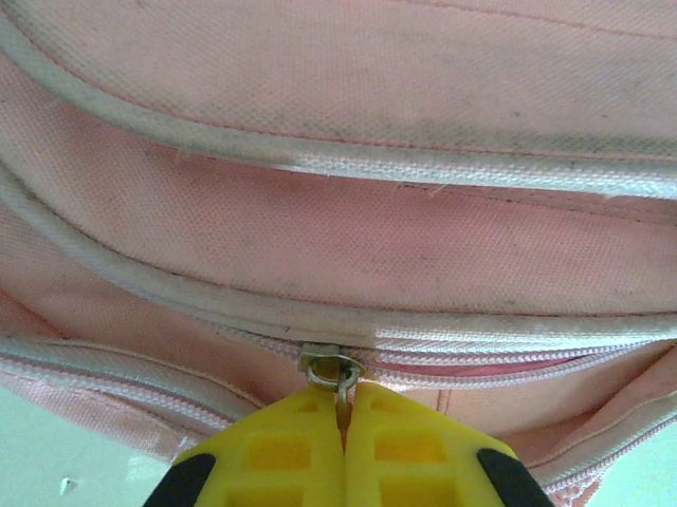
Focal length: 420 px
What distance is the spot at column 98, row 200 from the camera at?
1: 3.2 inches
2: 6.8 inches
3: 1.5 inches
4: 14.5 inches
Answer: 1: 3.2 inches
What's the camera depth reading for the spot at column 106, row 338?
1: 3.9 inches
2: 5.7 inches
3: 8.4 inches
Answer: 1: 3.9 inches
What's the range from the camera to the spot at column 518, row 397?
1: 2.4 inches
2: 1.3 inches
3: 4.2 inches
4: 0.7 inches
Answer: 3: 4.2 inches
What distance separates the spot at column 333, row 417 from the camera?
1: 1.4 inches
2: 2.9 inches
3: 6.3 inches
Answer: 2: 2.9 inches
Camera-to-spot at column 81, row 18 range?
1: 2.9 inches
2: 4.3 inches
Answer: 1: 2.9 inches
How far is the spot at column 50, row 205 from me, looking through this camera?
1: 2.2 inches
2: 4.7 inches
3: 3.2 inches
4: 1.5 inches
Answer: 3: 3.2 inches
Need depth of the spot at column 544, row 417 from the camera.
1: 9.1 inches
2: 4.4 inches
Answer: 2: 4.4 inches
From the spot at column 50, row 205, how far is the spot at column 81, row 18?
1: 0.4 inches
2: 1.4 inches
3: 0.8 inches
Answer: 2: 1.4 inches
